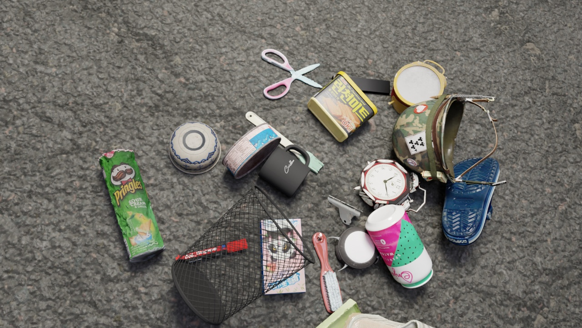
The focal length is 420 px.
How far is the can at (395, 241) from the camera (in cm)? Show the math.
Edge pixels: (378, 207), (420, 286)
True span parallel to the image plane ≈ 18.8 cm
Apparent span = √((420 − 378)² + (286 − 207)²) = 89 px
Distance = focal length × true span ÷ apparent span = 420 × 18.8 ÷ 89 = 88.7 cm
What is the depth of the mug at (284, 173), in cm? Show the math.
Edge pixels: (300, 147), (274, 186)
True span parallel to the image plane ≈ 10.4 cm
Apparent span = √((300 − 274)² + (186 − 147)²) = 47 px
Distance = focal length × true span ÷ apparent span = 420 × 10.4 ÷ 47 = 92.9 cm
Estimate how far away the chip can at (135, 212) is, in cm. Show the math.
Edge pixels: (113, 150), (149, 259)
True span parallel to the image plane ≈ 23.0 cm
Apparent span = √((149 − 113)² + (259 − 150)²) = 115 px
Distance = focal length × true span ÷ apparent span = 420 × 23.0 ÷ 115 = 84.0 cm
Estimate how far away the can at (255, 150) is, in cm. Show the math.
Edge pixels: (228, 169), (274, 130)
True span parallel to the image plane ≈ 12.8 cm
Apparent span = √((274 − 228)² + (169 − 130)²) = 60 px
Distance = focal length × true span ÷ apparent span = 420 × 12.8 ÷ 60 = 89.6 cm
